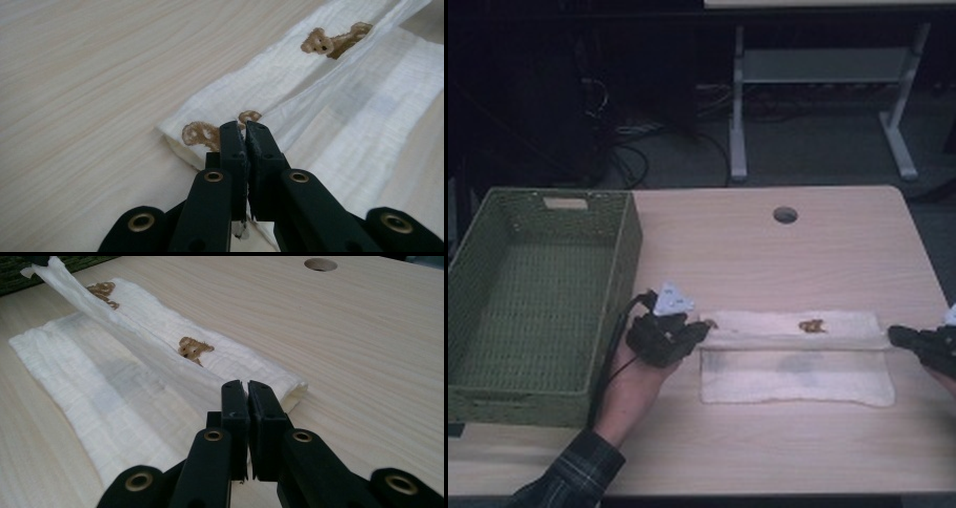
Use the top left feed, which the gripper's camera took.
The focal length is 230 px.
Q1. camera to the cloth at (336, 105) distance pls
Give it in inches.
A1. 8.2 in or so.

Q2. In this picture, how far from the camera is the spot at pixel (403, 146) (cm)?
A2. I'd estimate 18.8 cm.

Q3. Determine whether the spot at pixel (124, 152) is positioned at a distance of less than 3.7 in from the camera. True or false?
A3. false

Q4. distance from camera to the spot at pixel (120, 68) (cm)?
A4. 22.4 cm.

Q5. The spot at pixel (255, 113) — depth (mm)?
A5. 199 mm.

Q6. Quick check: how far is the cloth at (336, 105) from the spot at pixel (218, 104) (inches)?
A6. Just about 4.3 in.

